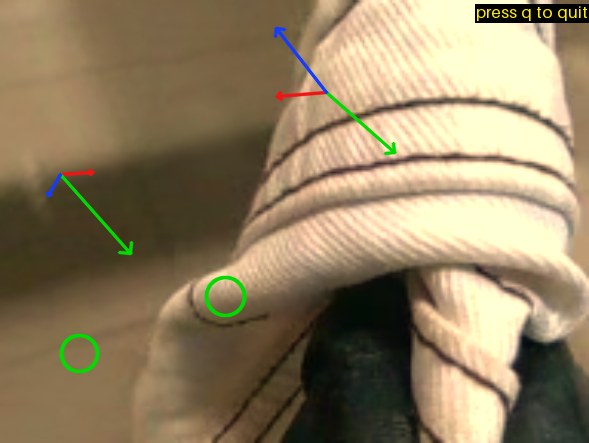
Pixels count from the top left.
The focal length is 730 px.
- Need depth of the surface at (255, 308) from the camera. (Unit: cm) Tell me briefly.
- Around 7.6 centimetres.
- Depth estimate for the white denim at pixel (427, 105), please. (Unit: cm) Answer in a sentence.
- I'd say 6.9 centimetres.
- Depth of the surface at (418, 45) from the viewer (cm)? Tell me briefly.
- Roughly 7.3 centimetres.
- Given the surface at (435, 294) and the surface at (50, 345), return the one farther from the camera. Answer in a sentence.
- The surface at (50, 345) sits farther back.
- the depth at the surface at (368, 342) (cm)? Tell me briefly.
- Depth: 6.4 centimetres.
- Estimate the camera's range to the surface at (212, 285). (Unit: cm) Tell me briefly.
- Looks like 8.4 centimetres.
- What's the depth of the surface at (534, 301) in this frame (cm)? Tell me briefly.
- Looks like 6.6 centimetres.
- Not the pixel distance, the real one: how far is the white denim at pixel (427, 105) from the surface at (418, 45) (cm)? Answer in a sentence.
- They're about 0.8 centimetres apart.
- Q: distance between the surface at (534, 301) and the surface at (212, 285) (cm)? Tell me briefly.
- Around 3.7 centimetres.
